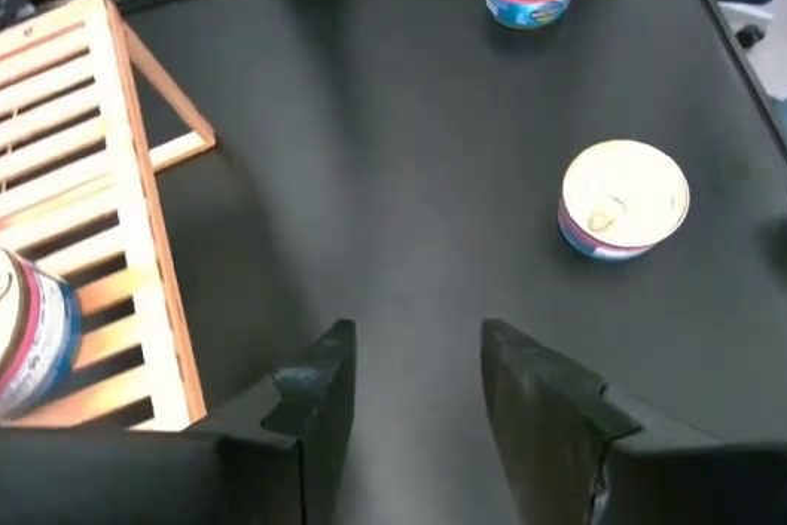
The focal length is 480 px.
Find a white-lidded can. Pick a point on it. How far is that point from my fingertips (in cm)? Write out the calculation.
Where the fingertips would meet: pixel (416, 345), depth ≈ 11.0 cm
White-lidded can: pixel (624, 203), depth ≈ 34.5 cm
Forward = object depth − fingertip depth = 34.5 − 11.0 = 23.5 cm
Right of the fingertips ≈ 17.2 cm
Down from the fingertips ≈ -6.1 cm
Straight-line distance = √(forward² + right² + down²) = √(23.5² + 17.2² + (-6.1)²) = 29.8 cm
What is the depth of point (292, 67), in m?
0.497
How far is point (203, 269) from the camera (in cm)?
43.7
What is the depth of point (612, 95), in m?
0.424
